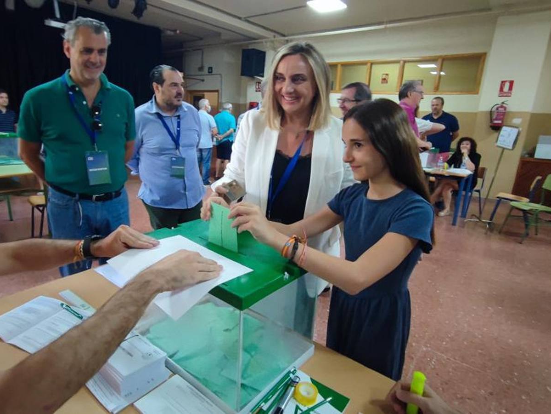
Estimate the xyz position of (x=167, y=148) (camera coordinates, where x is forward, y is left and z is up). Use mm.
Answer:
(2395, 791, 423)

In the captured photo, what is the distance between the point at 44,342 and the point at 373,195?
1040 millimetres

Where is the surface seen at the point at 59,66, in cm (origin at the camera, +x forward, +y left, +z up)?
(780, 522, 339)

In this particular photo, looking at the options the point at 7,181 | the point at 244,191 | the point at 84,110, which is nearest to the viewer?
the point at 244,191

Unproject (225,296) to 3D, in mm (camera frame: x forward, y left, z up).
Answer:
(689, 106, -186)

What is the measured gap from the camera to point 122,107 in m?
1.89

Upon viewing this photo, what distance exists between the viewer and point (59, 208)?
1.74m

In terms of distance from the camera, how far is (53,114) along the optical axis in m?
1.64

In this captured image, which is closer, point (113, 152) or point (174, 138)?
point (113, 152)

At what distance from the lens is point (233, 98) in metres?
9.89

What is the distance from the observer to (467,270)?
344cm

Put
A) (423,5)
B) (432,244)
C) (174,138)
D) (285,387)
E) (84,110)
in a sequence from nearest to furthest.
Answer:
(285,387)
(432,244)
(84,110)
(174,138)
(423,5)

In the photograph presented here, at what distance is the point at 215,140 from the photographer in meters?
7.42

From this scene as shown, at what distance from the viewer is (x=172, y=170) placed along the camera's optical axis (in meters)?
2.37

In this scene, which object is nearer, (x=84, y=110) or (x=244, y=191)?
(x=244, y=191)

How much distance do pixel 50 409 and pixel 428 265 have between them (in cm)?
355

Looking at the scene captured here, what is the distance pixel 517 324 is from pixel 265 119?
97.9 inches

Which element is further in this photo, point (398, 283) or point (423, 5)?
point (423, 5)

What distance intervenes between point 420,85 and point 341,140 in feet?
10.7

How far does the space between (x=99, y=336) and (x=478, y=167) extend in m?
6.33

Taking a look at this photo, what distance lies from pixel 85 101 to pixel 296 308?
1522mm

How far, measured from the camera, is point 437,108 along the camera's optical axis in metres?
5.67

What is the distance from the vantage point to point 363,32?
774 cm
